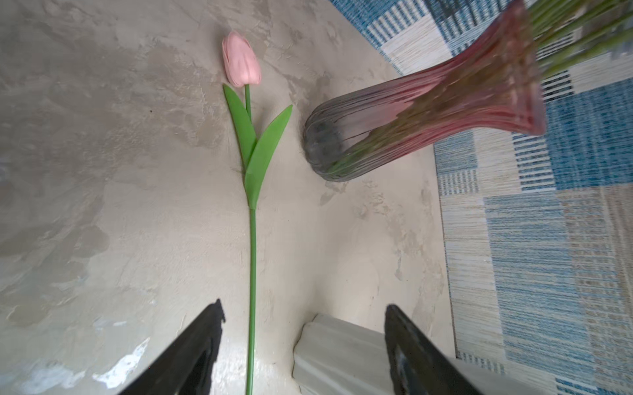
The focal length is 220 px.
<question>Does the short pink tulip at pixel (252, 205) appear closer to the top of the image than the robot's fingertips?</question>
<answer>yes</answer>
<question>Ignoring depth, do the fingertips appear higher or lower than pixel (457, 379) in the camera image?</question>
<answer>higher</answer>
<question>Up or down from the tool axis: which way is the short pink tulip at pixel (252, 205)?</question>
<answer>down</answer>
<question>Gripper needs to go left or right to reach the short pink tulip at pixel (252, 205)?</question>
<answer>left</answer>
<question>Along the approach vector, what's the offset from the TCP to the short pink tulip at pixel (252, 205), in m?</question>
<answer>0.133</answer>
